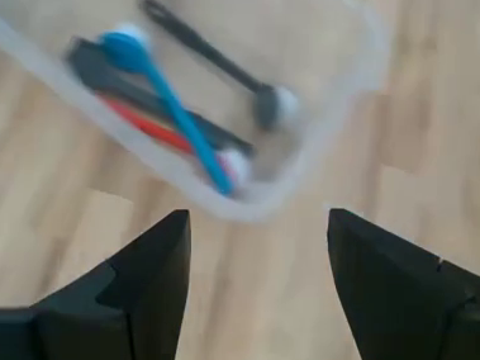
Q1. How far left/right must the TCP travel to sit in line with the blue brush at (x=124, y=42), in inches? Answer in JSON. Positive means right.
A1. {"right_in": -4.1}

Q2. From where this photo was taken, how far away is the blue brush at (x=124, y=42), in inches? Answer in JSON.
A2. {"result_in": 15.1}

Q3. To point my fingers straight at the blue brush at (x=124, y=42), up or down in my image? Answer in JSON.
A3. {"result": "up"}

